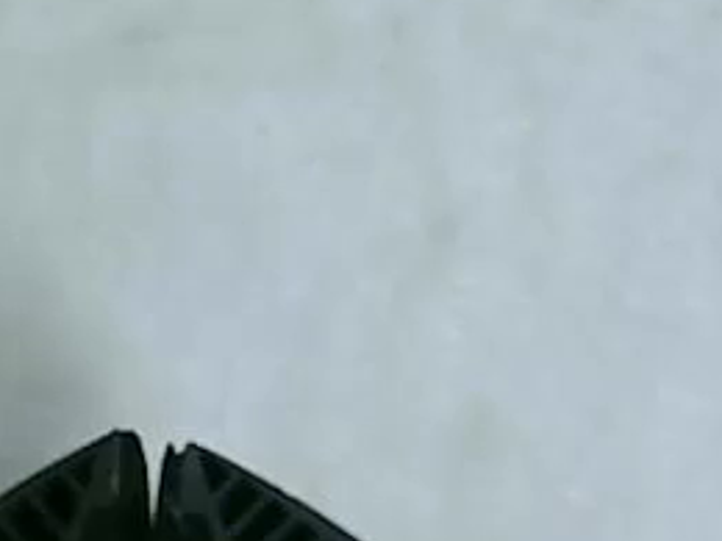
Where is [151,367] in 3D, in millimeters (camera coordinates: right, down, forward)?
(-26, 12, 152)

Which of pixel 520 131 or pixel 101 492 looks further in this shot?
pixel 520 131

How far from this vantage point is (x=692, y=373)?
17.9 centimetres

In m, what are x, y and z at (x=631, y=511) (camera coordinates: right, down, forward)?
(0.037, 0.033, 0.177)

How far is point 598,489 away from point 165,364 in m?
0.06

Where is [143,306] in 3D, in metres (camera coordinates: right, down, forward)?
(-0.027, 0.004, 0.152)

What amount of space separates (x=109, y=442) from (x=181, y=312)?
30mm

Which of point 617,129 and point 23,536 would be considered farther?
point 617,129

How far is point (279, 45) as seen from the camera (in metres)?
0.16

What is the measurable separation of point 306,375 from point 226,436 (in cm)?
1.3

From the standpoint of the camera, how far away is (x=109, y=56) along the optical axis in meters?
0.15

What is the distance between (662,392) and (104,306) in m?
0.08

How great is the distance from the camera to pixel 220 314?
155mm

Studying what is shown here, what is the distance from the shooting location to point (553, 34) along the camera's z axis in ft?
0.56

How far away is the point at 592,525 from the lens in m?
0.17

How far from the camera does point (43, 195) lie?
5.79 inches

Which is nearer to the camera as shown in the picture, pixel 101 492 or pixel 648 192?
pixel 101 492

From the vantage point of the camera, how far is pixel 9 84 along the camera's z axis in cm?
14.5

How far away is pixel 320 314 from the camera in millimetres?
160

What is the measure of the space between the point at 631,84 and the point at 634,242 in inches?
0.83

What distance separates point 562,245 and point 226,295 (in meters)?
0.05
